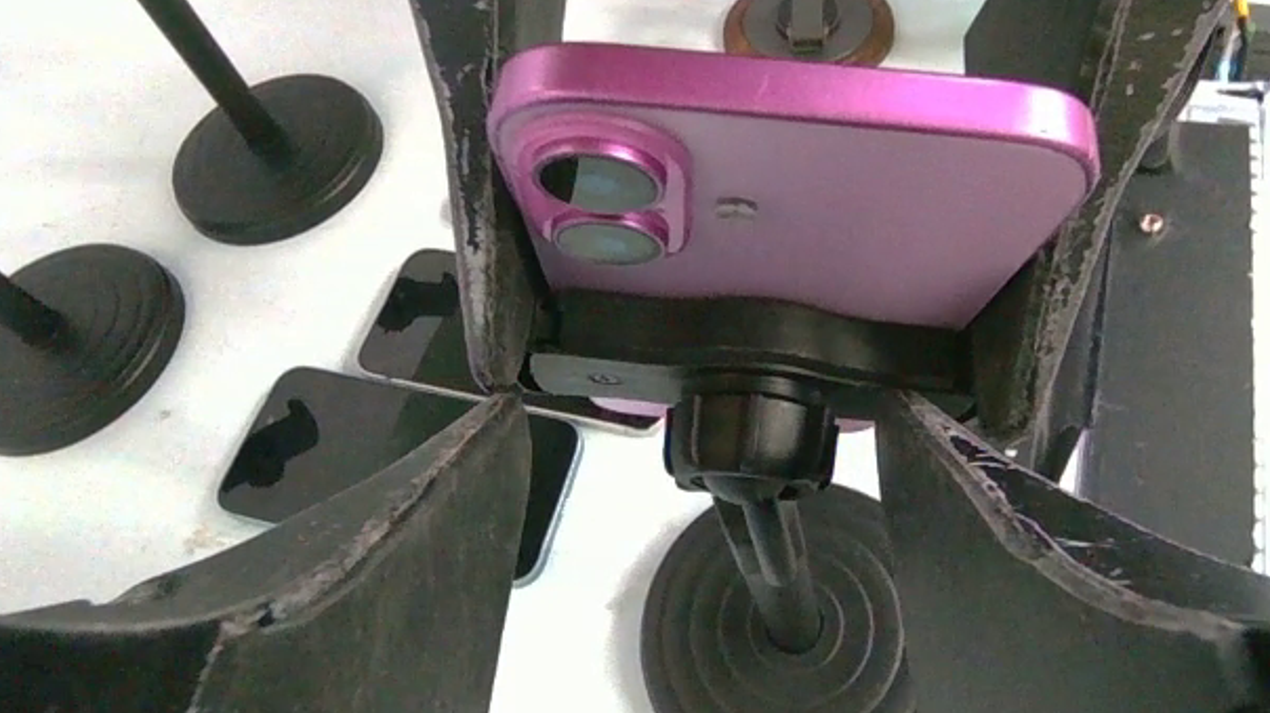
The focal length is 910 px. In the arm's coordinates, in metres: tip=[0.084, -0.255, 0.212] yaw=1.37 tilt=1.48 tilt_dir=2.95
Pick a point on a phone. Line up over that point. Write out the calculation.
Phone: pixel (846, 190)
Where the gripper would land: (691, 406)
Offset right in the image: about 0.025 m
Offset up in the image: about 0.002 m
Image right, in the arm's axes = (cos(yaw), sin(yaw)) = (cos(1.37), sin(1.37)) = (0.199, 0.980)
Image up, in the arm's axes = (-sin(yaw), cos(yaw)) = (-0.980, 0.199)
Move = offset right * image right + offset up * image up = 0.025 * (0.199, 0.980) + 0.002 * (-0.980, 0.199) = (0.003, 0.025) m
Target = tip + move = (0.084, -0.255) + (0.003, 0.025) = (0.087, -0.230) m
Length of the move = sqrt(0.003^2 + 0.025^2) = 0.025 m
Already lined up (within 0.02 m)? 0.025 >= 0.02, so no
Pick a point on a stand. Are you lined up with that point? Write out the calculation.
Stand: pixel (59, 350)
Where the gripper would land: (691, 406)
Offset right in the image: about -0.326 m
Offset up in the image: about 0.150 m
Image right, in the arm's axes = (cos(yaw), sin(yaw)) = (cos(1.37), sin(1.37)) = (0.199, 0.980)
Image up, in the arm's axes = (-sin(yaw), cos(yaw)) = (-0.980, 0.199)
Move = offset right * image right + offset up * image up = -0.326 * (0.199, 0.980) + 0.150 * (-0.980, 0.199) = (-0.212, -0.290) m
Target = tip + move = (0.084, -0.255) + (-0.212, -0.290) = (-0.128, -0.545) m
Length of the move = sqrt((-0.212)^2 + (-0.290)^2) = 0.359 m
Lined up (within 0.02 m)? 0.359 >= 0.02, so no
